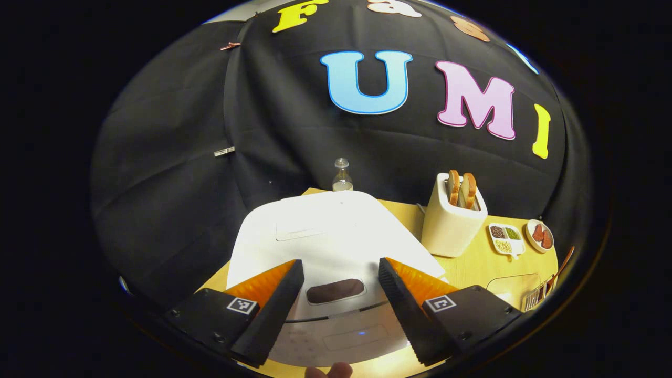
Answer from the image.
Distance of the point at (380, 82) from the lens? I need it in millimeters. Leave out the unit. 454
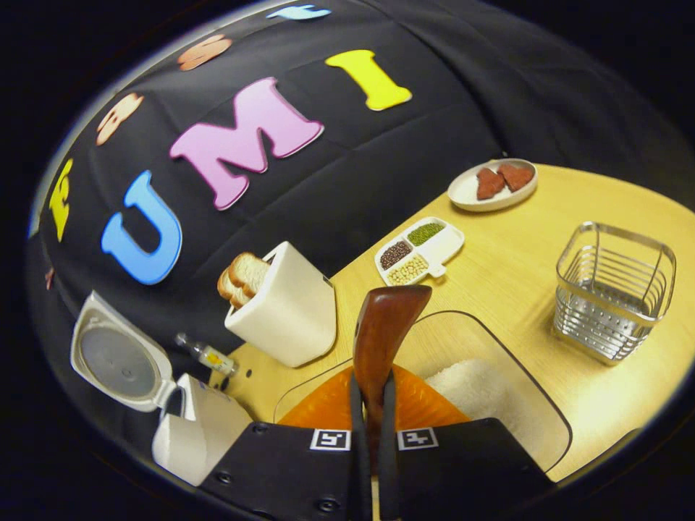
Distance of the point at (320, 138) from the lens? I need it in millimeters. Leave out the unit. 529
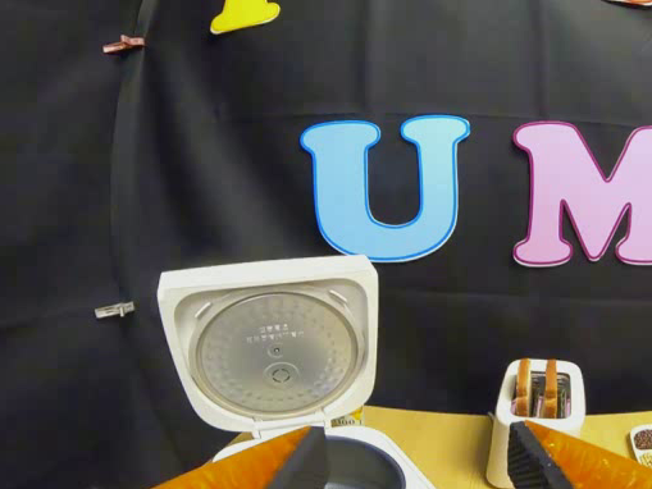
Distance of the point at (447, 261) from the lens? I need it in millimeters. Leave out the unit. 766
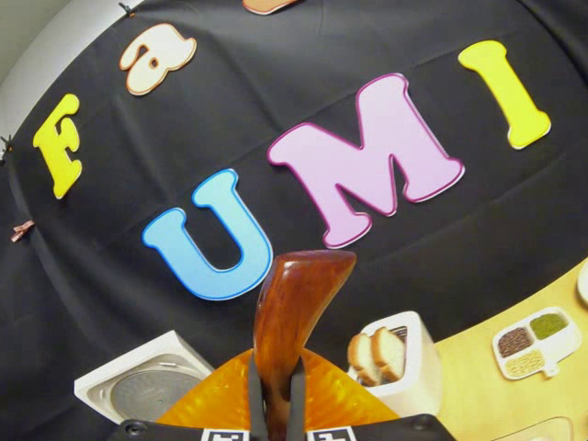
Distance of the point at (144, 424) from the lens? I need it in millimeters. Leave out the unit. 58
